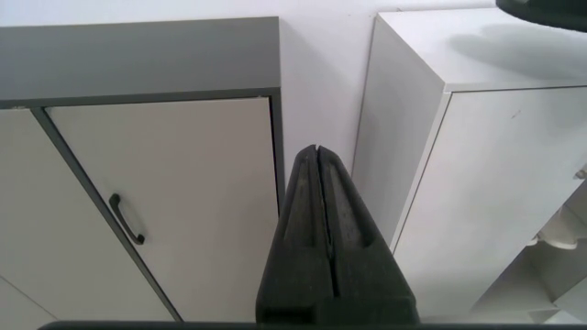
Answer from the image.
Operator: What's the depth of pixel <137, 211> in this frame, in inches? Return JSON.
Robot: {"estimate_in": 19}
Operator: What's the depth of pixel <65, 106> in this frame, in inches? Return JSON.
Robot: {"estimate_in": 14}
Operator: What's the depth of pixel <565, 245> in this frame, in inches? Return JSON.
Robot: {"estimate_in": 26}
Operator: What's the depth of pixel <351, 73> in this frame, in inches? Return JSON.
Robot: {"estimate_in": 25}
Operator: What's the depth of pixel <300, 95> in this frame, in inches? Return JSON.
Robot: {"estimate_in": 26}
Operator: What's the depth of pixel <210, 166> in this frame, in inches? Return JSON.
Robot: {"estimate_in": 17}
